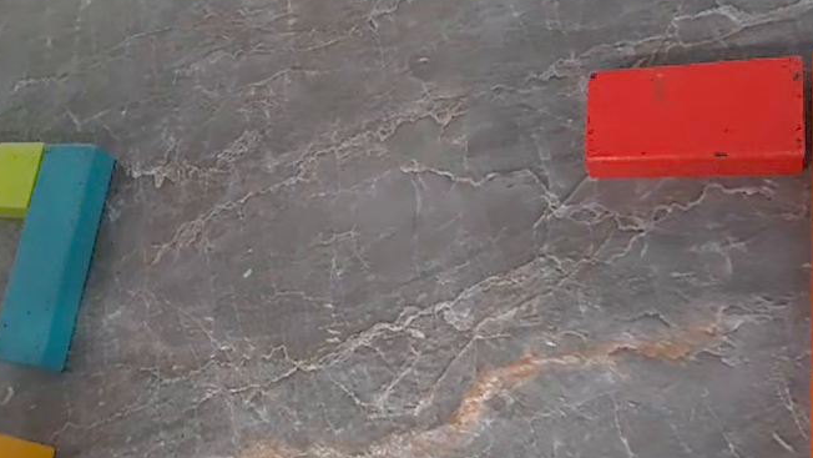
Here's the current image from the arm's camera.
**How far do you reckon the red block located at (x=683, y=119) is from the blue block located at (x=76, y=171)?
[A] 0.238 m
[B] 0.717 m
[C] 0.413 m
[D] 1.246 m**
A

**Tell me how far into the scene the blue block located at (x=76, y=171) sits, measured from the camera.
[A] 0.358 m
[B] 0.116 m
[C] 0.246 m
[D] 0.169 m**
A

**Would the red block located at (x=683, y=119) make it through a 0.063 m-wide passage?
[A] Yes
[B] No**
A

